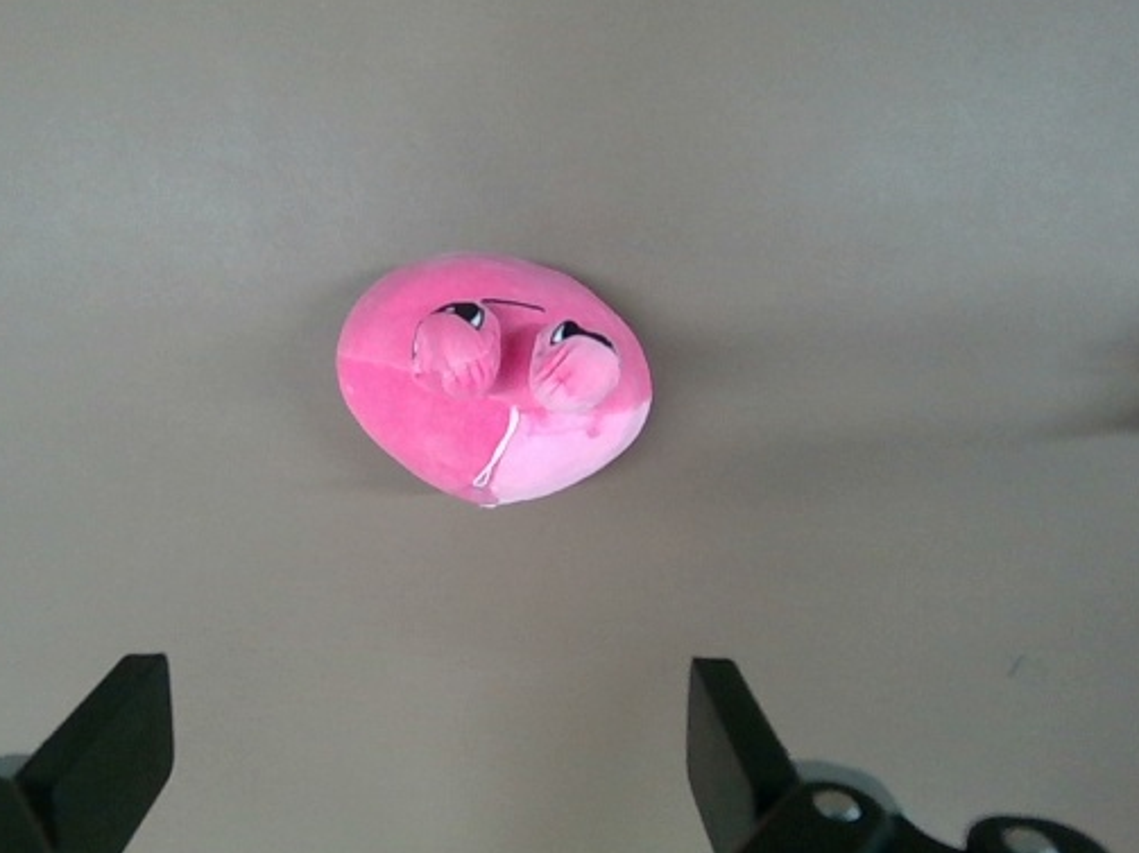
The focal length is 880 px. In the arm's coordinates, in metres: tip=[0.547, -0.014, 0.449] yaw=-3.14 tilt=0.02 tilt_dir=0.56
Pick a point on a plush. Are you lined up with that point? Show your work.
Plush: at (490, 374)
Spot straight below the gripper: (478, 434)
Error right in the image ≈ 0.007 m
Error up in the image ≈ 0.037 m
Image right, in the arm's axes = (cos(yaw), sin(yaw)) = (cos(-3.14), sin(-3.14)) = (-1.000, -0.002)
Image up, in the arm's axes = (-sin(yaw), cos(yaw)) = (0.002, -1.000)
Move = error right × image right + error up × image up = 0.007 × (-1.000, -0.002) + 0.037 × (0.002, -1.000) = (-0.007, -0.037) m
New position = tip + move = (0.547, -0.014) + (-0.007, -0.037) = (0.540, -0.051) m
Distance to move = √((-0.007)² + (-0.037)²) = 0.038 m
Lined up (within 0.02 m)? 0.038 ≥ 0.02, so no
